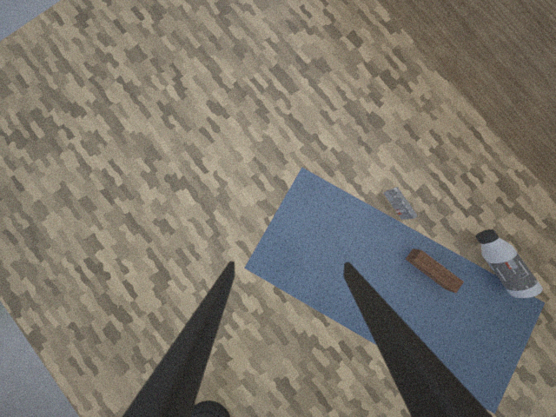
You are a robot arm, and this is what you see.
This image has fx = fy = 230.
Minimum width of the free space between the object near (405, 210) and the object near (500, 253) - 12.8 centimetres
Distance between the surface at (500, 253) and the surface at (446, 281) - 10.6 centimetres
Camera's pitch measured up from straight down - 5°
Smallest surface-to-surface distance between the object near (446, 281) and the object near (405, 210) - 6.0 centimetres
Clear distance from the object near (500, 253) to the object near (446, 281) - 6.4 centimetres
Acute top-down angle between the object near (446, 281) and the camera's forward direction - 57°
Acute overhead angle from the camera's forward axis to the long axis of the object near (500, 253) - 37°
